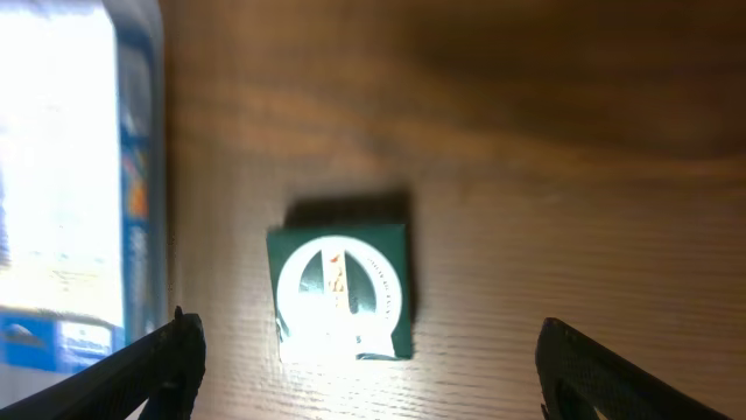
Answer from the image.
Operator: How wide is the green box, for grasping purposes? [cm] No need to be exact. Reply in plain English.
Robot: The physical width of the green box comes out to 6 cm.
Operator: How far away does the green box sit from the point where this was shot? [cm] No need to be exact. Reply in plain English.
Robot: Looking through the camera, the green box is about 17 cm away.
